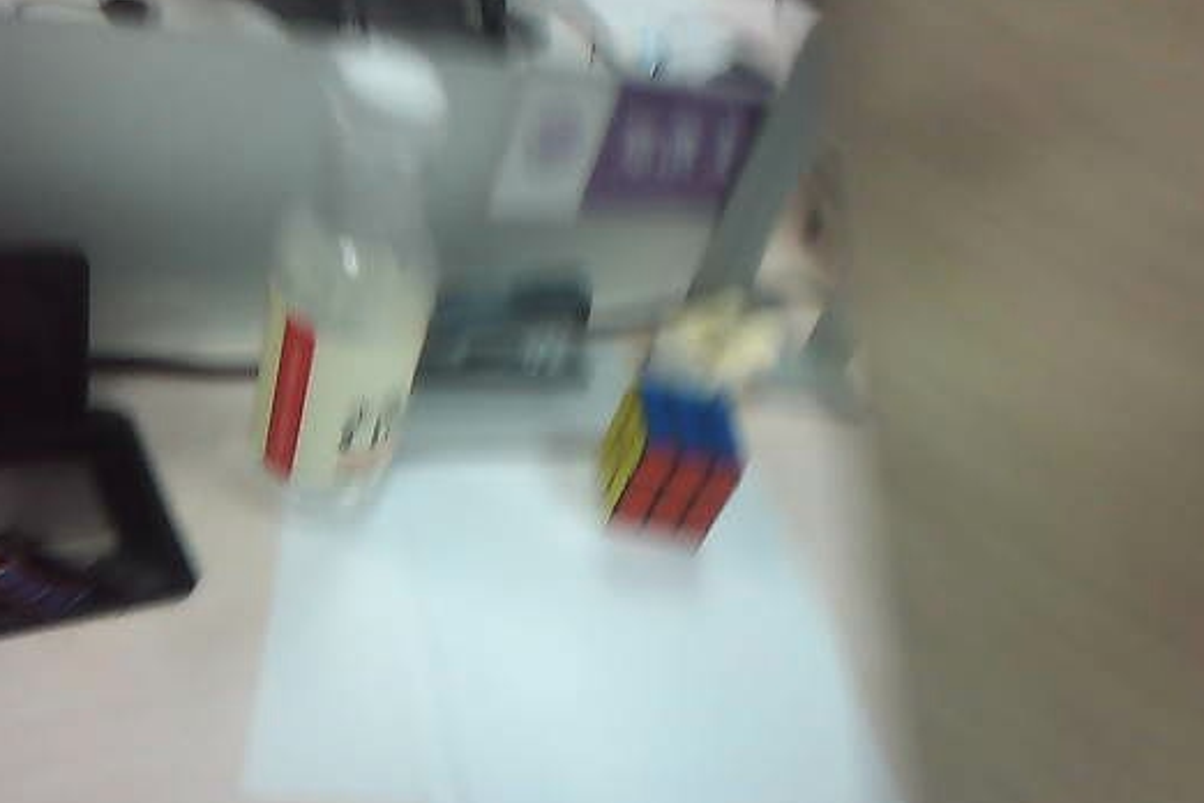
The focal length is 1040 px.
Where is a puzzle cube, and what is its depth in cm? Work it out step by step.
Position in the image: (672, 458)
Edges: (653, 526), (689, 390)
Size in the image = sqrt((689 - 653)^2 + (526 - 390)^2) = 141 px
Actual size: about 7.3 cm
Distance = focal length * actual size / size in the image = 1040 * 7.3 / 141 = 53.8 cm
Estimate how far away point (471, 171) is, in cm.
55.7
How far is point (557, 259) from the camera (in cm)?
64.2
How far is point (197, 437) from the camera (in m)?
0.482
